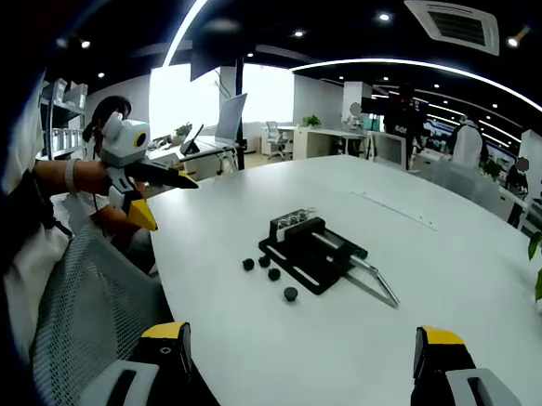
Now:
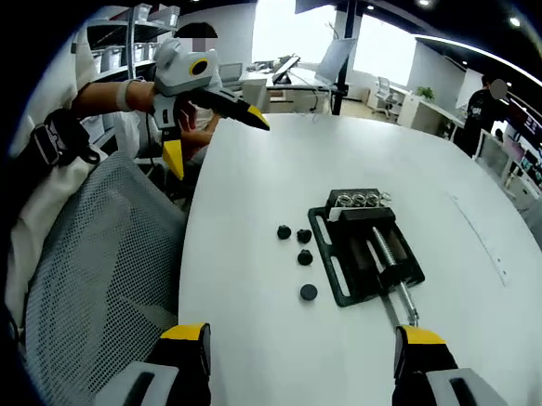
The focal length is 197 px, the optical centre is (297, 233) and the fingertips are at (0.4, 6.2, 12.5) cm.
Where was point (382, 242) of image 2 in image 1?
[323, 238]
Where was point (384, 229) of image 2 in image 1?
[320, 232]
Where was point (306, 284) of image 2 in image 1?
[286, 288]
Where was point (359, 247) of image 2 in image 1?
[309, 250]
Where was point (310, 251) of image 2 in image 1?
[276, 268]
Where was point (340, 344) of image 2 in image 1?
[330, 320]
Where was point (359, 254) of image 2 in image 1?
[311, 253]
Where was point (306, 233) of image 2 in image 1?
[265, 259]
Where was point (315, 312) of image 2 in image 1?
[301, 305]
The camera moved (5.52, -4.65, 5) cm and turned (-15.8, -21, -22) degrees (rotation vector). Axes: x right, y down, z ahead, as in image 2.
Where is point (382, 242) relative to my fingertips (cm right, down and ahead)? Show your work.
Same point in image 1: (323, 238)
Lens distortion: small
Corrected for the turn = (323, 238) rotated by (15.8, 21, 22) degrees = (411, 207)
Disparity in y = 207 - 242 = -35 px
Pixels from centre = 207 - 233 = -26 px
Depth = (focal length * move down - pixels from centre * move ahead) / disparity = (197 * (-4.65) - (-26) * 5) / (-35) = (-916.05 - (-130)) / (-35) = -786.05 / (-35) = 22.5 cm
Right of the camera: about 10.4 cm
Down from the camera: about 1.1 cm
Offset = (right, down, depth) - fingertips = (10.4, 1.1, 22.5) - (0.4, 6.2, 12.5) = (10.0, -5.1, 10.0) cm
If I closed now, would that point be between the fingertips? no
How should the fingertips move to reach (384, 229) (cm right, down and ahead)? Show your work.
Same point in image 1: (320, 232)
Lens distortion: small
Corrected for the turn = (320, 232) rotated by (15.8, 21, 22) degrees = (411, 199)
Disparity in y = 199 - 229 = -30 px
Pixels from centre = 199 - 233 = -34 px
Depth = (focal length * move down - pixels from centre * move ahead) / disparity = (197 * (-4.65) - (-34) * 5) / (-30) = (-916.05 - (-170)) / (-30) = -746.05 / (-30) = 24.9 cm
Right of the camera: about 11.7 cm
Down from the camera: about -0.5 cm
Offset = (right, down, depth) - fingertips = (11.7, -0.5, 24.9) - (0.4, 6.2, 12.5) = (11.3, -6.7, 12.4) cm
If I closed now, would that point be between the fingertips? no
